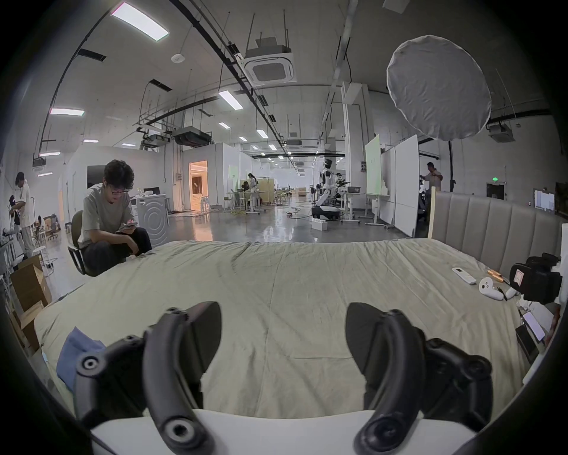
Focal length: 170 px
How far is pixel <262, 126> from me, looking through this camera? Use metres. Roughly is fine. 6.70 metres
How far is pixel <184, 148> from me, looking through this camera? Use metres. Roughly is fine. 6.50 metres
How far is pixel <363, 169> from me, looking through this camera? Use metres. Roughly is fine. 5.25 metres
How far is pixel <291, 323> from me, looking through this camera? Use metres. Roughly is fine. 0.38 metres
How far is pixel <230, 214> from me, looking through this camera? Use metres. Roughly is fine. 5.60 metres
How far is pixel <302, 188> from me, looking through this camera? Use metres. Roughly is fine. 6.88 metres
